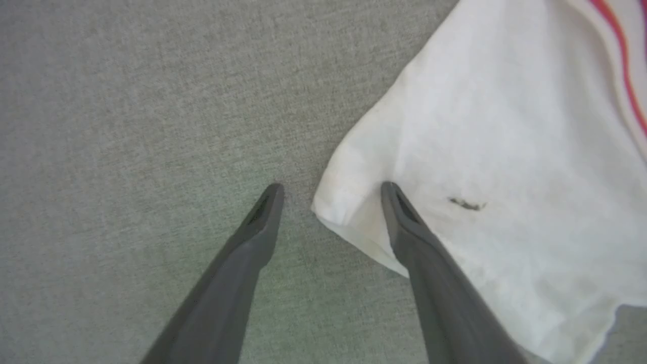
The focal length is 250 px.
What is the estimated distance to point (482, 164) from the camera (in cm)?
10.3

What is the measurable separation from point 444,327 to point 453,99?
8.2cm

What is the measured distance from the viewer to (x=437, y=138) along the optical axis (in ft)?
0.335

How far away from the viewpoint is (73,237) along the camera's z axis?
4.78 inches

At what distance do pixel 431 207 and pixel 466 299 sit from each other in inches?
2.01

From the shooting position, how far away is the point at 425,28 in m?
0.090

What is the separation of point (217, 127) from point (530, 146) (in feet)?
0.430

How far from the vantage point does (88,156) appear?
0.377ft

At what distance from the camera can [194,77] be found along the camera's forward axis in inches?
4.06

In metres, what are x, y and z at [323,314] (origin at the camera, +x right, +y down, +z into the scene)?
(0.001, 0.063, 0.108)

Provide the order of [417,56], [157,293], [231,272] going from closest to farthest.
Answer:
[231,272]
[417,56]
[157,293]

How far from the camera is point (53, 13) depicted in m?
0.113

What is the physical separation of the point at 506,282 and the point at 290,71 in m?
0.127

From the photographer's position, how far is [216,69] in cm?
10.2

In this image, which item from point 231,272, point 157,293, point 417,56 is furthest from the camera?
point 157,293

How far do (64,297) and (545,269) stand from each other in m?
0.240

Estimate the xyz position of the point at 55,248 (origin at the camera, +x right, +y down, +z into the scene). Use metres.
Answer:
(-0.143, 0.041, 0.124)

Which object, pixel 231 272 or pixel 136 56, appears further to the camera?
pixel 136 56

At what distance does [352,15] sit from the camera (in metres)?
0.093

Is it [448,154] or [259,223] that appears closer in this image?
[259,223]

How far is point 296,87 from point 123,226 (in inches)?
4.15

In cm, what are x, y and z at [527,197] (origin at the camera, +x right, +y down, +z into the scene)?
(8.7, 1.1, 10.2)

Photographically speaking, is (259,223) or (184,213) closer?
(259,223)
